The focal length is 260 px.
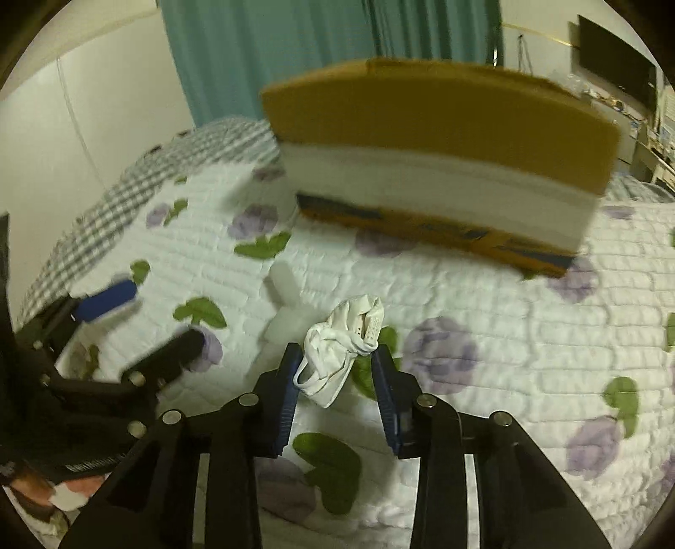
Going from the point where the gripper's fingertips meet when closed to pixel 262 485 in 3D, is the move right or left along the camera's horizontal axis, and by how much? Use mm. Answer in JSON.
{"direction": "left", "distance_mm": 39}

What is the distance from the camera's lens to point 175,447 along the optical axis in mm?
53

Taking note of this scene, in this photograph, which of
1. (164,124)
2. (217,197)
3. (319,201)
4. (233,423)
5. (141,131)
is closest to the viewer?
(233,423)

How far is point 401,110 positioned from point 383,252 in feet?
0.32

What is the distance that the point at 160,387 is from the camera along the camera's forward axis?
0.306 feet

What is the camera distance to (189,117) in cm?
55.7

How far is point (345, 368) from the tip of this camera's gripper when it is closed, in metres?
0.02

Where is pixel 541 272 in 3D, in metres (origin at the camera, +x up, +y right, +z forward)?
(0.007, 0.137, 0.135)

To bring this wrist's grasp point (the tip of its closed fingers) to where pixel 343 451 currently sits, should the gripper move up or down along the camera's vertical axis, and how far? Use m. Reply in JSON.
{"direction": "down", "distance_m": 0.047}

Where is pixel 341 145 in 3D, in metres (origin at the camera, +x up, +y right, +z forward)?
(0.080, 0.003, 0.136)

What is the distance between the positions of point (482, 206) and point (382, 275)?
78mm

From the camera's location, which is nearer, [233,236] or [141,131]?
[233,236]

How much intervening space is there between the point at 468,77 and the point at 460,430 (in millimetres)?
136

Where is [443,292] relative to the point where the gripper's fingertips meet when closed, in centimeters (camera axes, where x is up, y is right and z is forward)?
(3.1, 6.4, 1.9)

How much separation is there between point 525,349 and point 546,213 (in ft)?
0.25

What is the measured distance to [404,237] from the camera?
7.07 inches

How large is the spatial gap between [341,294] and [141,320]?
0.17 metres

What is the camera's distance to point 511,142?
8.8 centimetres

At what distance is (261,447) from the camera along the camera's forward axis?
6.5 cm

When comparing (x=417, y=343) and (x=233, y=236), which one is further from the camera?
(x=233, y=236)

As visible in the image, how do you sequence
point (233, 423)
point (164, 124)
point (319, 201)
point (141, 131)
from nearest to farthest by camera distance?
point (233, 423)
point (319, 201)
point (141, 131)
point (164, 124)

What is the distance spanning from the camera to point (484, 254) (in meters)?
0.15

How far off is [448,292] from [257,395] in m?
0.12

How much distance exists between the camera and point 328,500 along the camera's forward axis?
3.72 inches

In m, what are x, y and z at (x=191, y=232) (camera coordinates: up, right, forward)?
(0.052, -0.148, 0.233)

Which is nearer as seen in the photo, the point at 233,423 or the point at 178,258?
the point at 233,423

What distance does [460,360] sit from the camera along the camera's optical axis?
0.12 m
